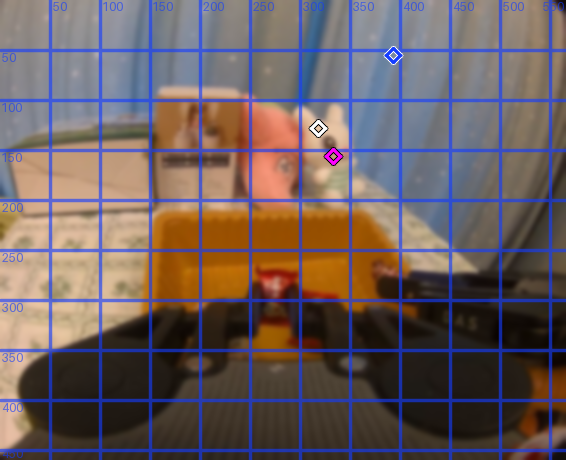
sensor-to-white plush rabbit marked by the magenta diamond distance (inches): 17.6
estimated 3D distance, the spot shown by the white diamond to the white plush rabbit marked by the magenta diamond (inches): 2.1
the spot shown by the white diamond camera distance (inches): 17.2
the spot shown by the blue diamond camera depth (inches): 23.1
